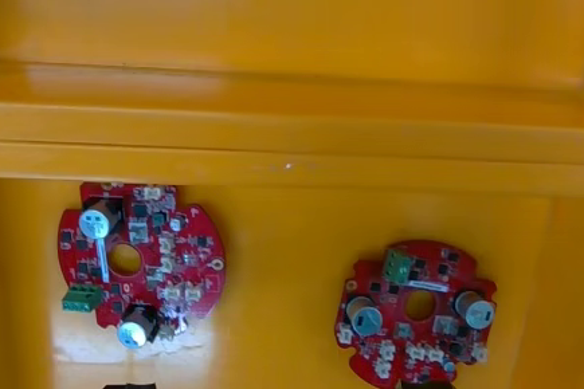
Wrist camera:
Splitting the image down the middle and listing items per half, on which half's list, right or left, does the silver cylindrical component at (478, 314) appear?
Answer: right
A vertical line sweeps across the photo from left to right. Which does it reach last, the green terminal block at (75, 299) or the silver cylindrical component at (478, 314)?
Answer: the silver cylindrical component
Want the circuit board at (414, 311) farther from the image centre? Push it from which side, right or left?
Answer: left
